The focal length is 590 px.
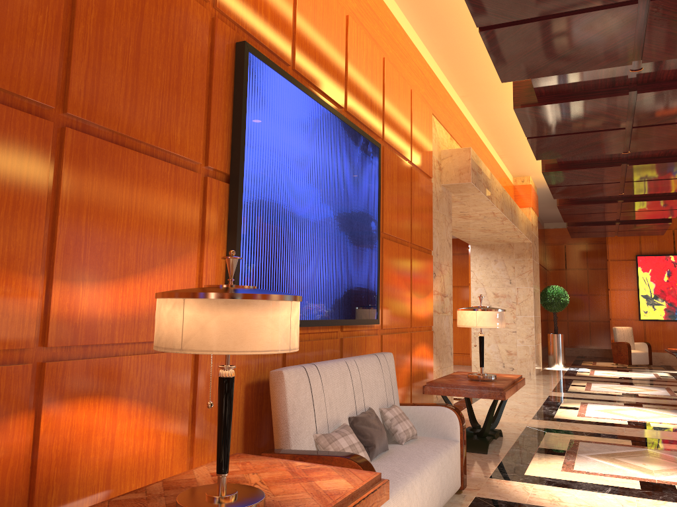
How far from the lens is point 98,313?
2.12m

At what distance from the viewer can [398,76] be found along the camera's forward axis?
17.9ft

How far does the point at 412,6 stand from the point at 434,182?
192 centimetres

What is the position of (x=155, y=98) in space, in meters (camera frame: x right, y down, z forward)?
(-0.76, -0.55, 2.44)

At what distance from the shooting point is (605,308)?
58.5 feet

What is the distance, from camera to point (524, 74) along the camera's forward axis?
5.05 meters

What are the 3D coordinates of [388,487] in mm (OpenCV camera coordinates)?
(193, 997, 2265)

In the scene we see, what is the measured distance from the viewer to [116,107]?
7.34 ft

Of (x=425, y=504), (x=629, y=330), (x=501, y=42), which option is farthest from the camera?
(x=629, y=330)

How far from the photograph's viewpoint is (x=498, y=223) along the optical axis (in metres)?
9.81

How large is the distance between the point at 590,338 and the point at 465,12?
582 inches

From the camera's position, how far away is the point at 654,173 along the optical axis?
27.8ft

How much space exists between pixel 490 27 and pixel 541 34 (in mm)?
397

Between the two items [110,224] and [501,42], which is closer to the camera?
[110,224]

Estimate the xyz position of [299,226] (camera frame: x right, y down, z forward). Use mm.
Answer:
(-228, -24, 3449)

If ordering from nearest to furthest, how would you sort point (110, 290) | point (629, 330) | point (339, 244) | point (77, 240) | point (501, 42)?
point (77, 240), point (110, 290), point (339, 244), point (501, 42), point (629, 330)

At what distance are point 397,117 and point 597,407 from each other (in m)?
5.20

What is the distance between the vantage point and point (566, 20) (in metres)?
4.11

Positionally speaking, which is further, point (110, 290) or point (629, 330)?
point (629, 330)

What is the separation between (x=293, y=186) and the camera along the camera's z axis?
3394 mm

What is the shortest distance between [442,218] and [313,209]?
360 centimetres

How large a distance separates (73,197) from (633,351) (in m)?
15.3

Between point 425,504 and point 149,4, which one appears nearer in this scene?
point 149,4
